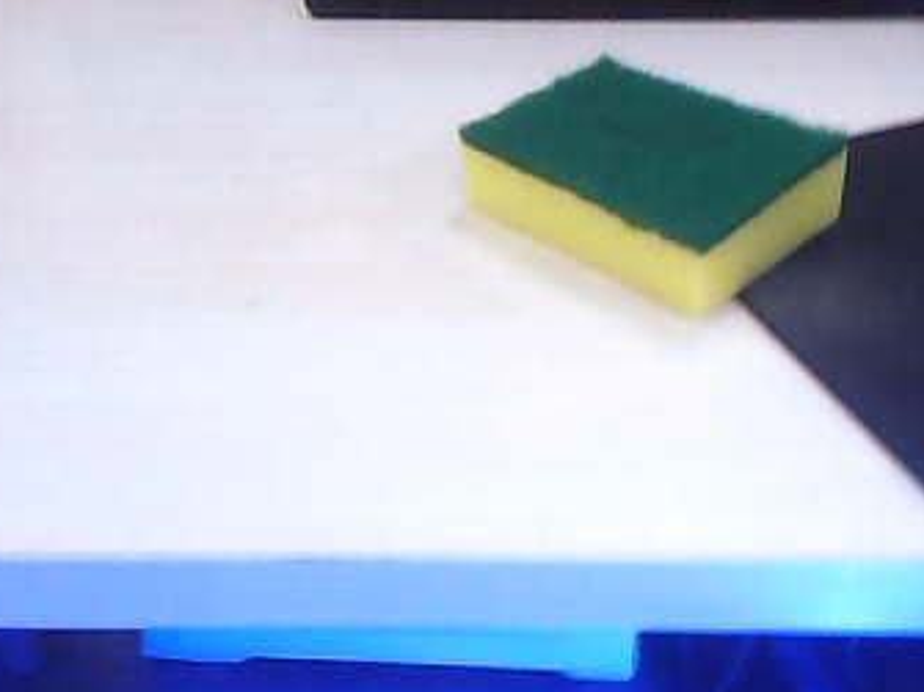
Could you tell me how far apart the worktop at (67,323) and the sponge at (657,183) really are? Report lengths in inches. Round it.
7 inches.
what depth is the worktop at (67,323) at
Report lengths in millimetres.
363 millimetres.
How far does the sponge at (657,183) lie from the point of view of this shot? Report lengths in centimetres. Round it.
37 centimetres.
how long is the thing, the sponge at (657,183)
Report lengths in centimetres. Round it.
11 centimetres.
